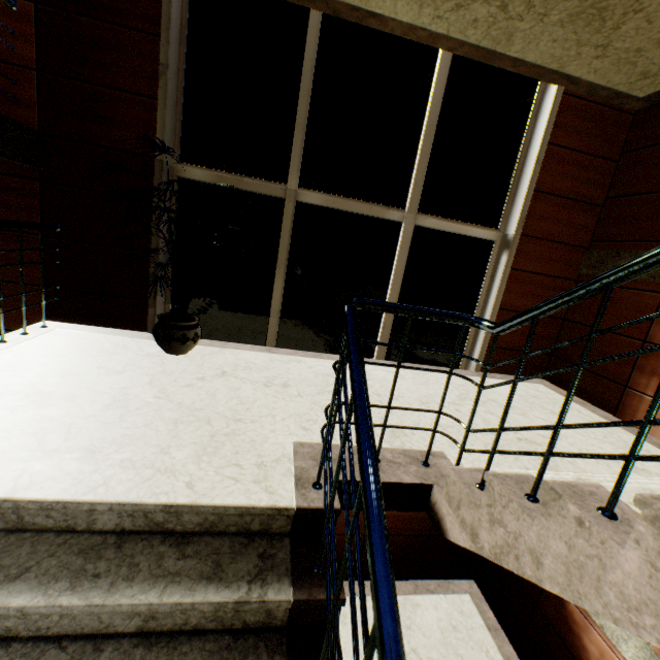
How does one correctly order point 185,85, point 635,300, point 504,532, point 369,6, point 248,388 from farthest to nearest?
1. point 635,300
2. point 185,85
3. point 369,6
4. point 248,388
5. point 504,532

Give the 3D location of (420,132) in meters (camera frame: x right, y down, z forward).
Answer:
(1.00, -2.18, 3.64)

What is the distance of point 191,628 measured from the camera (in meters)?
1.32

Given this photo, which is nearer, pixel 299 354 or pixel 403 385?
pixel 403 385

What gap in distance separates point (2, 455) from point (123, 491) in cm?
64

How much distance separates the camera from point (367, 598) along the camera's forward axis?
474cm

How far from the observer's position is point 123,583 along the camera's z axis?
1.28m

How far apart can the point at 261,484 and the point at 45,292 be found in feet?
10.6

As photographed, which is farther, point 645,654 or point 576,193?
point 576,193

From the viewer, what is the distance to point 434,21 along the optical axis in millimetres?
2936

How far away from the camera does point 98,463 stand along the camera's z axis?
162cm

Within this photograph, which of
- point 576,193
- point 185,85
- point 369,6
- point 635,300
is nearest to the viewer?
point 369,6

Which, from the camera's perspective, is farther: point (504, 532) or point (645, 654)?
point (645, 654)

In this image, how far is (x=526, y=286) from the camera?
13.5 feet

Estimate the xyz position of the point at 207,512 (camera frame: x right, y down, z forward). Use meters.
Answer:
(-0.55, 0.82, 1.49)

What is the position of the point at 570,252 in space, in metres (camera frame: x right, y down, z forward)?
(2.99, -0.97, 4.09)

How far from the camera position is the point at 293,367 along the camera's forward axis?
10.9 ft

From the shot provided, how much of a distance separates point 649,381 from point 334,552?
12.3 feet

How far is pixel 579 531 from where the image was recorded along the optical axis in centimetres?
107

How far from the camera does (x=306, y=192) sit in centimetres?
361

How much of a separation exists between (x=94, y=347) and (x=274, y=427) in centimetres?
198

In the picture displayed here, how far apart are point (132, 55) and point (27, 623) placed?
157 inches

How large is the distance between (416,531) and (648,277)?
432 cm
